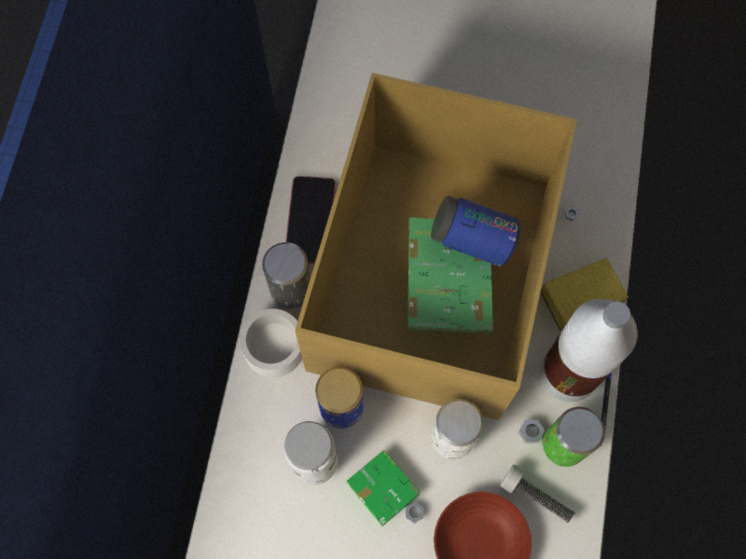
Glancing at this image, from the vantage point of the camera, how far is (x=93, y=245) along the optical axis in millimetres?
1340

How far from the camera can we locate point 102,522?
160.4cm

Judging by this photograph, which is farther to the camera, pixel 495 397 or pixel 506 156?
pixel 506 156

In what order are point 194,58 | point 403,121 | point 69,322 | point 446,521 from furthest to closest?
point 194,58 → point 403,121 → point 446,521 → point 69,322

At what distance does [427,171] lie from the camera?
1.58m

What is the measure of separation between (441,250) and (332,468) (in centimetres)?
35.6

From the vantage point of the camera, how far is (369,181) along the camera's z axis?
5.171 ft

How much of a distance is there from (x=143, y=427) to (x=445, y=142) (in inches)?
29.70

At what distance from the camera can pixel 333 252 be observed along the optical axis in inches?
55.58

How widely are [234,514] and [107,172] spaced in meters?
0.52

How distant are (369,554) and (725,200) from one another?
1.48 metres

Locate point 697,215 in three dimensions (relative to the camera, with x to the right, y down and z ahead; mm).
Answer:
(803, -158, 2403)

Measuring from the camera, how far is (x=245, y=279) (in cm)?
234.6

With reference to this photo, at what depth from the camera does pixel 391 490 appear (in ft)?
4.56

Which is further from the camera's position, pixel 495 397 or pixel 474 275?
pixel 474 275

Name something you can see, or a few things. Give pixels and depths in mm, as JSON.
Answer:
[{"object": "can", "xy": [339, 397], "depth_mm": 1338}]

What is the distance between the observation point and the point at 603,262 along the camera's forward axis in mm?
1493

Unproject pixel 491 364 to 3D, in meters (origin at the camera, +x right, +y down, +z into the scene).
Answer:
(0.181, 0.130, 1.476)
